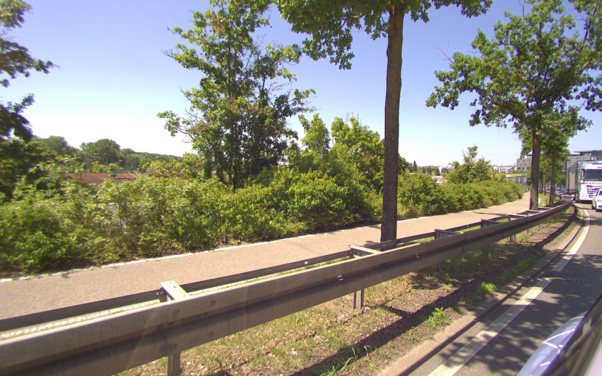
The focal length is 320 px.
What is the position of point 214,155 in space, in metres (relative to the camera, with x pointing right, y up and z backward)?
(-2.52, 0.91, -9.24)

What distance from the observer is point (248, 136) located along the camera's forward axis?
34.0ft

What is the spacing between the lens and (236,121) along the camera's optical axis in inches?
357

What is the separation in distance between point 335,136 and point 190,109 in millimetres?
7092

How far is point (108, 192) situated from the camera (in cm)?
535

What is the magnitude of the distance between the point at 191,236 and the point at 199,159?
3.49 meters

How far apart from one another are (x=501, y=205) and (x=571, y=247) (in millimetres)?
13743

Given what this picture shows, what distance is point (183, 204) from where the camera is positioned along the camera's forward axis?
19.1 ft

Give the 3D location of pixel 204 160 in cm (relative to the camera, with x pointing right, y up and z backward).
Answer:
(-291, 80, -960)

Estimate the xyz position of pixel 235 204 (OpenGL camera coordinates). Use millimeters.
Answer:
(-1431, -352, -6969)

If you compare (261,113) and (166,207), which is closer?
(166,207)

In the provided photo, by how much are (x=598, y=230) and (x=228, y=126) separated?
39.7 ft

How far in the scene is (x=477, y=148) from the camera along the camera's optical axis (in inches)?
1202

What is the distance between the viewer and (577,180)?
35213 millimetres

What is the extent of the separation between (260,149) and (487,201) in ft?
48.7

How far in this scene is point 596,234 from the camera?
31.0ft

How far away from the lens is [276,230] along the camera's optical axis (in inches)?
286

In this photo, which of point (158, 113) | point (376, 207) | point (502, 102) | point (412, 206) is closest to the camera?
point (158, 113)

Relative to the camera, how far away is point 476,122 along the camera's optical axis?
44.5 ft

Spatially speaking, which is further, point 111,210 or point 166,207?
point 166,207

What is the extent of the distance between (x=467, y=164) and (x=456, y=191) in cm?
1858

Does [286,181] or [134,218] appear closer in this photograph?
[134,218]

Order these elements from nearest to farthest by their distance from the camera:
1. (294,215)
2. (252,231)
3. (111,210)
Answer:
(111,210) → (252,231) → (294,215)
